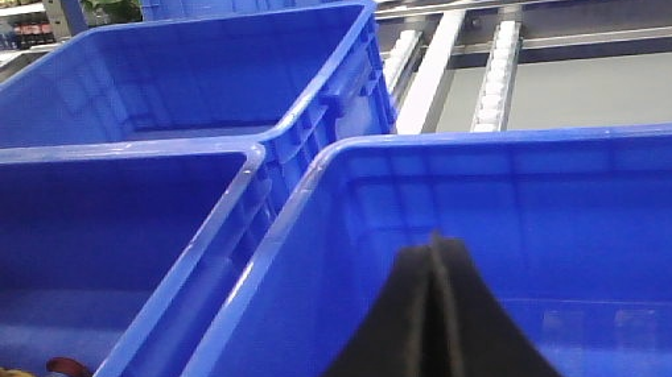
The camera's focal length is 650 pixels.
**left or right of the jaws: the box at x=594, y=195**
right

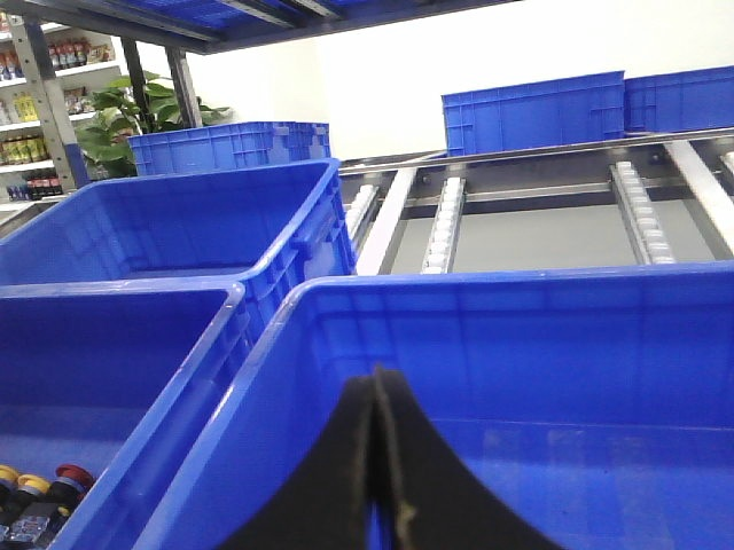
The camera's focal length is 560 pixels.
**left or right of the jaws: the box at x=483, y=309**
right

